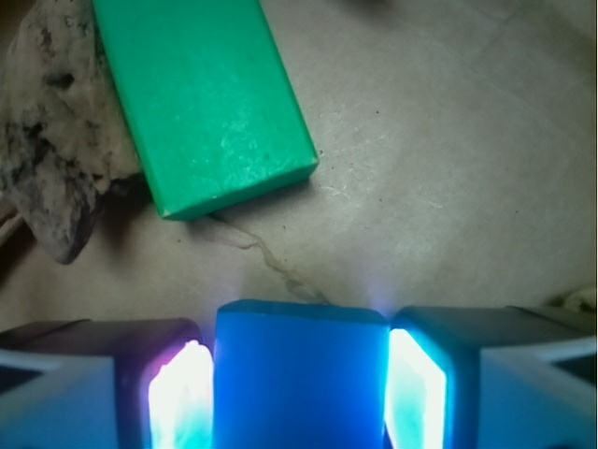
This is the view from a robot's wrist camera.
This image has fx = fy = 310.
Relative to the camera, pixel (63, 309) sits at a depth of 6.7 centimeters.
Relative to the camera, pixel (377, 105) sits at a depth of 6.7 centimeters.
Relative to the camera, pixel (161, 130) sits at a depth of 5.2 centimeters.
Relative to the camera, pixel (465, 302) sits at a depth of 6.2 centimeters.
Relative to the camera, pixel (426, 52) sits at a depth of 6.7 centimeters.
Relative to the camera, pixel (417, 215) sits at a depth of 6.5 centimeters.
